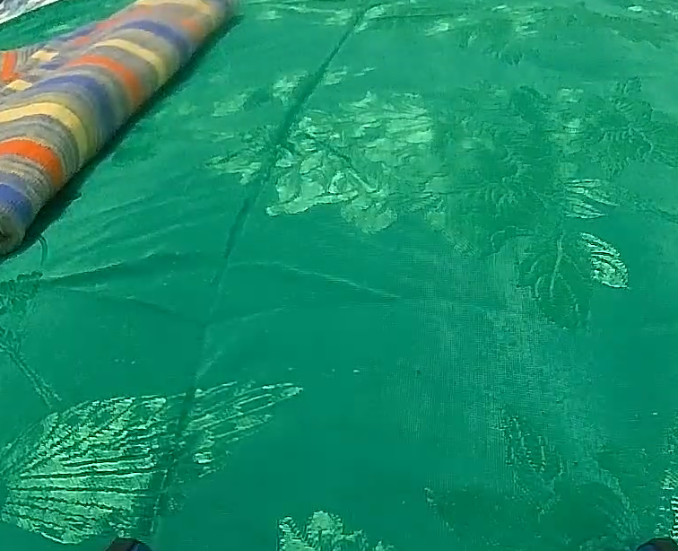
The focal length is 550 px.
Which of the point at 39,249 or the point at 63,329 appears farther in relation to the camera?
the point at 39,249

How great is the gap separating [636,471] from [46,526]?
5.19 inches

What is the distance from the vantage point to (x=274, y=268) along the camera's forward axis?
158 millimetres

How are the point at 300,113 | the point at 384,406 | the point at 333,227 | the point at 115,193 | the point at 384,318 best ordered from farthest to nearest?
1. the point at 300,113
2. the point at 115,193
3. the point at 333,227
4. the point at 384,318
5. the point at 384,406

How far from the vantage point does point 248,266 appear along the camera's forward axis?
16.0 centimetres

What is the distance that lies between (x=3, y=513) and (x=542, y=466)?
0.407ft

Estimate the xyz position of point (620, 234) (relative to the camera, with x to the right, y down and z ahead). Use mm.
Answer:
(88, -16, 160)

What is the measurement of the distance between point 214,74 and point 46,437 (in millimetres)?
222

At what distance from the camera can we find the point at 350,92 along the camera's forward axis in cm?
24.4

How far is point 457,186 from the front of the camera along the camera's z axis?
181 mm

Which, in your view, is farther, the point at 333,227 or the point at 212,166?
the point at 212,166

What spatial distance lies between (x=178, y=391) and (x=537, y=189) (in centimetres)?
13.0

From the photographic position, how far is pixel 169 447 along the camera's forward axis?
115 mm

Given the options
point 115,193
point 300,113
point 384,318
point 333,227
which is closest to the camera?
point 384,318

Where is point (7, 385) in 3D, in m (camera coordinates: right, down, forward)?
(-0.095, 0.026, 0.134)

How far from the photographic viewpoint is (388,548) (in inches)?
3.71

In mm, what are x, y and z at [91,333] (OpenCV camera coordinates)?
(-71, 14, 145)

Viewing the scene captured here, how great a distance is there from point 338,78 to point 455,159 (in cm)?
9.5

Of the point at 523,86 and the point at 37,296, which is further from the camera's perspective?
the point at 523,86

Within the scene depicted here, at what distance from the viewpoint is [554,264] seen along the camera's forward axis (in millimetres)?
151

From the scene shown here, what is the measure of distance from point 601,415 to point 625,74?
0.235 meters

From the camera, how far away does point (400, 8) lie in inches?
14.46

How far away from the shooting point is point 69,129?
0.209 meters
